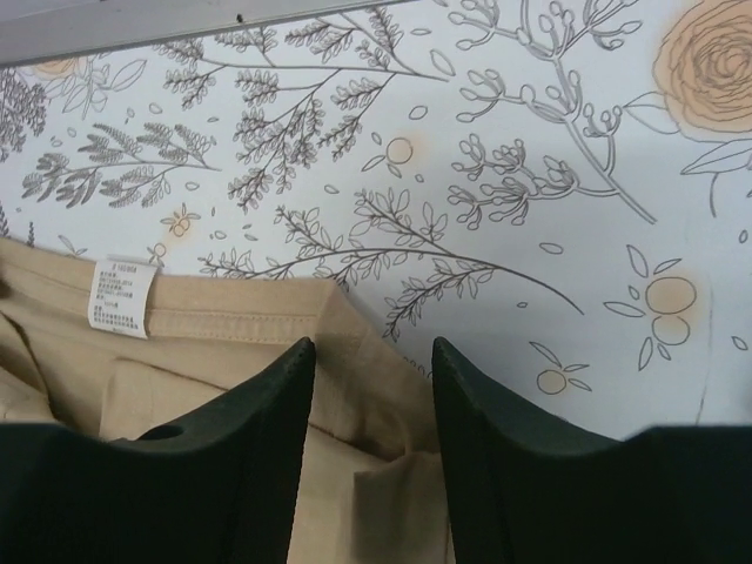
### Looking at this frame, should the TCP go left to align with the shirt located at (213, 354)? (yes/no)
yes

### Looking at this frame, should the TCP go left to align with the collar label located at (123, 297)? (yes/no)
yes

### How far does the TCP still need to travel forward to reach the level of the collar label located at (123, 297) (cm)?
3.8

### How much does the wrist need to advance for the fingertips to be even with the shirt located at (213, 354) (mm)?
15

